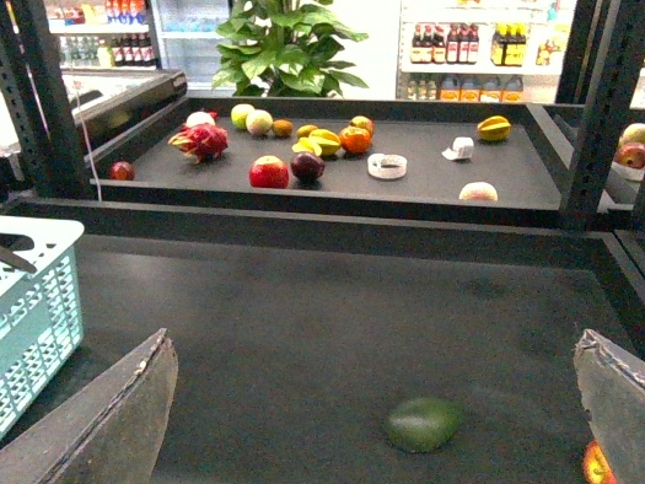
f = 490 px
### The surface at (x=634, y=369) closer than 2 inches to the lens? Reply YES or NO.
NO

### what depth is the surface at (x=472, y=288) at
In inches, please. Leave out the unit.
32.8

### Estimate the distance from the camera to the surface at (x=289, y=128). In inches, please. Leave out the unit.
58.8

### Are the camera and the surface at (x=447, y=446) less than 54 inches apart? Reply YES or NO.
YES

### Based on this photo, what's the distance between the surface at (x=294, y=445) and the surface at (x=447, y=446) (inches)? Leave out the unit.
7.2

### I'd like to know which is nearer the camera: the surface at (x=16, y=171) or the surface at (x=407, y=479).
surface at (x=407, y=479)

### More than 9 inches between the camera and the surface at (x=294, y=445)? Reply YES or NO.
YES

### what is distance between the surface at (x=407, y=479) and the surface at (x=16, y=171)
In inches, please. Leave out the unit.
38.5

